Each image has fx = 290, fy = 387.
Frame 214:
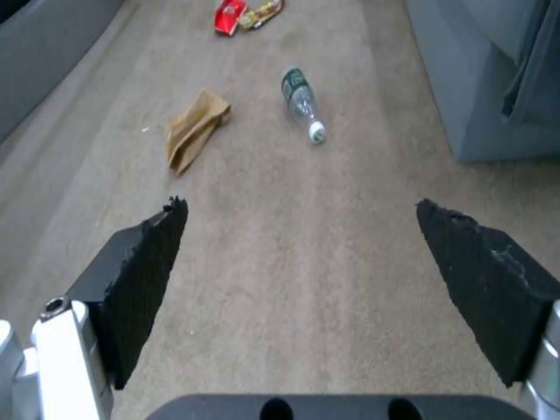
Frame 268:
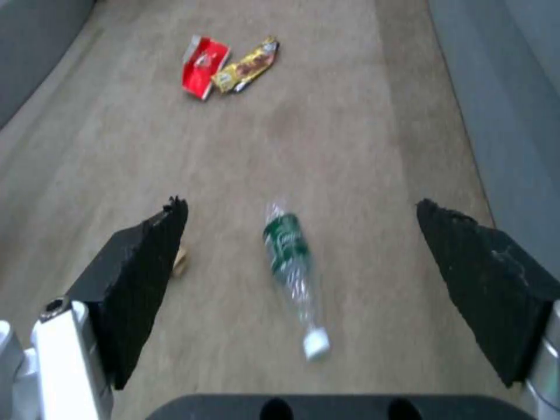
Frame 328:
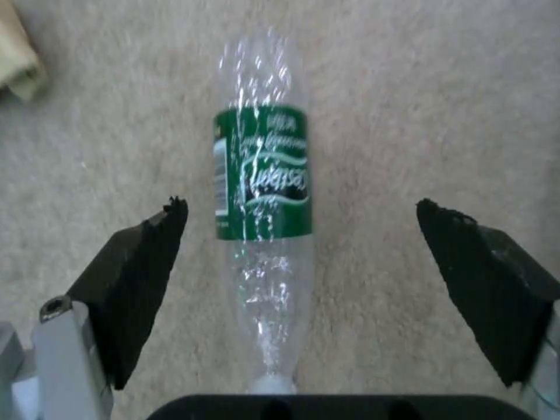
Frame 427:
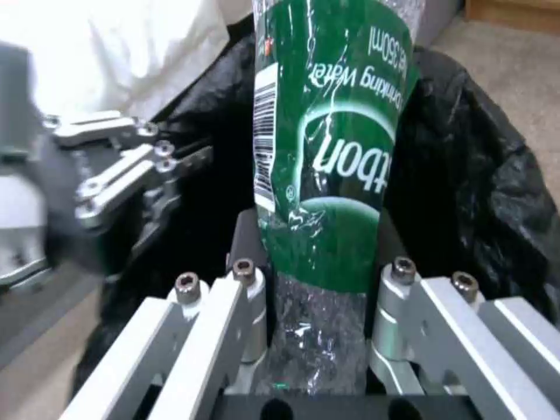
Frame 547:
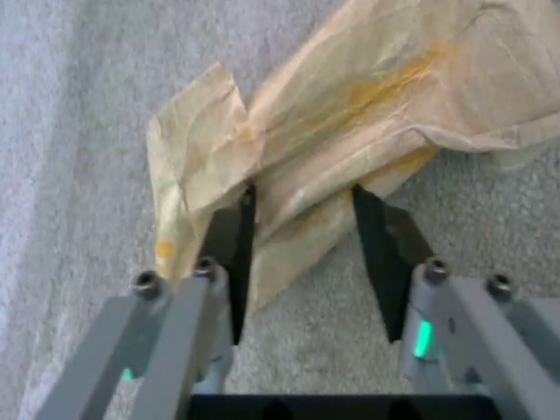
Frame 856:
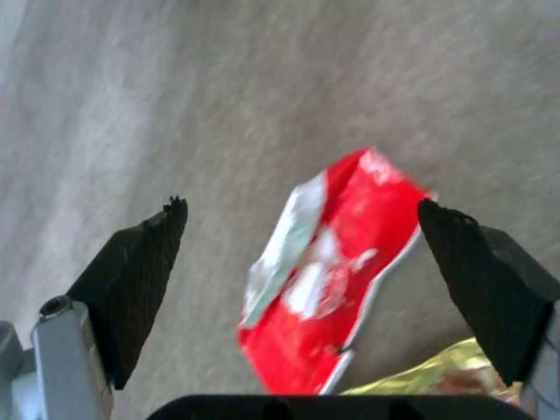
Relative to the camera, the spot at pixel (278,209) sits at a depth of 9.9 inches.
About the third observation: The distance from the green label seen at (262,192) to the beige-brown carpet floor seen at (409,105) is 5.2 inches.
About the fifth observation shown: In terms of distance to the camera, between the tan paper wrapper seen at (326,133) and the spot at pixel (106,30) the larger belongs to the spot at pixel (106,30).
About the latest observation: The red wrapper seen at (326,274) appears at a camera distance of 7.7 inches.
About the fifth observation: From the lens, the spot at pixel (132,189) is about 8.1 inches away.
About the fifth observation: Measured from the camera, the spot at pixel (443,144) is 4.6 inches away.
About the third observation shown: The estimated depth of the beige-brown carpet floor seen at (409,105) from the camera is 8.1 inches.
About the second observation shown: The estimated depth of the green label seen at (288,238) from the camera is 15.3 inches.
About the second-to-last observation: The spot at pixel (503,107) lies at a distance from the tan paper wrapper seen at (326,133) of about 2.9 inches.
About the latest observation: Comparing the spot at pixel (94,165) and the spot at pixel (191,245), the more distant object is the spot at pixel (94,165).
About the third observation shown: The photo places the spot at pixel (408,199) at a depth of 7.9 inches.
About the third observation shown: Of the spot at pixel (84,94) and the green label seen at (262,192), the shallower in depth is the green label seen at (262,192).
